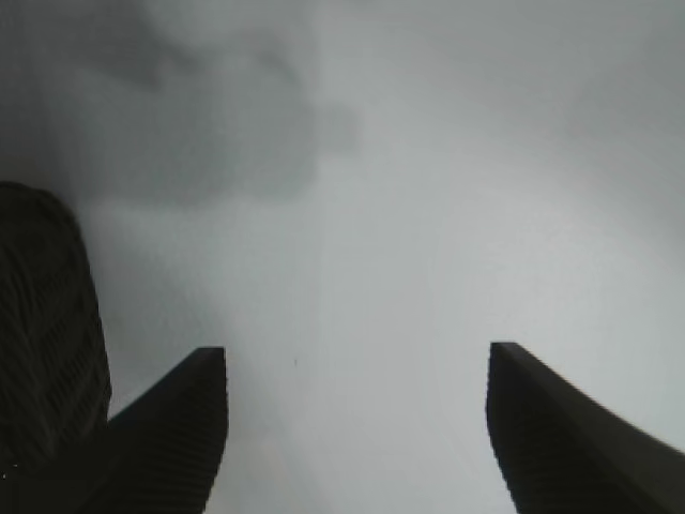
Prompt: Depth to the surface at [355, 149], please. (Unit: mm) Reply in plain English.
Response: The z-distance from the camera to the surface at [355, 149] is 263 mm.

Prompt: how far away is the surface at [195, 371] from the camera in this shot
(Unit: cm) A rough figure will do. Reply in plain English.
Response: The range from the camera to the surface at [195, 371] is 10 cm.

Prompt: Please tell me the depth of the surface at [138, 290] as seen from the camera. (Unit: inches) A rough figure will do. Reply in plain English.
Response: The surface at [138, 290] lies at roughly 11 in from the camera.

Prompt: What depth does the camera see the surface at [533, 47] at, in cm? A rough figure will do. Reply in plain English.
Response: The camera sees the surface at [533, 47] at a depth of 25 cm.

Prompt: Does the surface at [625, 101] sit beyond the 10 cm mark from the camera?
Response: yes

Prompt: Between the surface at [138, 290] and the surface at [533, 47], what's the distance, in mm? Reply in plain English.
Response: The Euclidean distance from the surface at [138, 290] to the surface at [533, 47] measures 224 mm.

